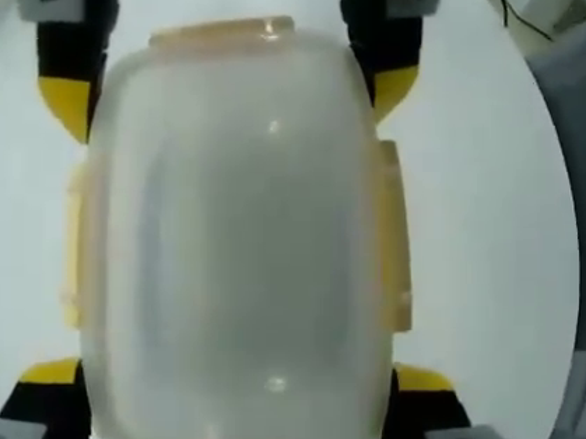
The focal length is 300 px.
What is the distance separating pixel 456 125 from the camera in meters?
0.18

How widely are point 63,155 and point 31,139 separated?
0.05m

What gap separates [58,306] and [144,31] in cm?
22.4

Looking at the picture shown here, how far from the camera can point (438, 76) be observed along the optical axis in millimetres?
191

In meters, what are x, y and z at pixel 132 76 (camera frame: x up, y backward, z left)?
(0.061, -0.098, 0.063)

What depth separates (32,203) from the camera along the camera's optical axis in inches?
6.08

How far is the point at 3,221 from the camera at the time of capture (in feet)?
0.49

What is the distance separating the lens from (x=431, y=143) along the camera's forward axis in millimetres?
178

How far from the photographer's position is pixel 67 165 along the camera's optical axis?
161 mm

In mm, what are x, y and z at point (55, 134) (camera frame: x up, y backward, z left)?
(68, -165, 177)

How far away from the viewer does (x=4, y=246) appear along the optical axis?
14.6cm

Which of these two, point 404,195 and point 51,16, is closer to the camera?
point 51,16

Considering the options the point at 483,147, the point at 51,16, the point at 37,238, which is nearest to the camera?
the point at 51,16

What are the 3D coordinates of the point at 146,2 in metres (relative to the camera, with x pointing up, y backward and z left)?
(0.204, -0.193, 0.123)

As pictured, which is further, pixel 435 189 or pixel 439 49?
pixel 439 49

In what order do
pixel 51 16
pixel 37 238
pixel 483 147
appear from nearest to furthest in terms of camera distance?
pixel 51 16
pixel 37 238
pixel 483 147

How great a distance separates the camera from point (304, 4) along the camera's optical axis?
0.642 ft

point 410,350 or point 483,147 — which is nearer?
point 410,350

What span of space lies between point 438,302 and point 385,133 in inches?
4.26

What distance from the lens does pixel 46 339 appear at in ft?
0.45

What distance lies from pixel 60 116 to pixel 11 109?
20.9 cm

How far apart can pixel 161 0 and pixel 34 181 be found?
0.631ft
